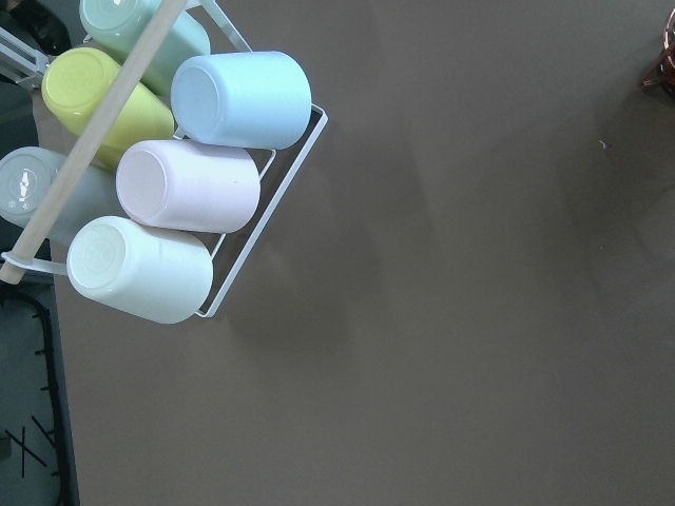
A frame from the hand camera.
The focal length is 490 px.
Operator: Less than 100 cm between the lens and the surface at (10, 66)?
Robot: Yes
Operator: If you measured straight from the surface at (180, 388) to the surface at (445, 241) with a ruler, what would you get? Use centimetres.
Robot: Approximately 29.1 cm
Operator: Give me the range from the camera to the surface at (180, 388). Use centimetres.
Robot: Approximately 48.0 cm
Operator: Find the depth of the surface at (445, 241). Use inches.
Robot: Approximately 17.4 in
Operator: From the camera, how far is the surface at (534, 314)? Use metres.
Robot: Approximately 0.418 m
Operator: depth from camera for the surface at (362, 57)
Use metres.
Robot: Approximately 0.484 m
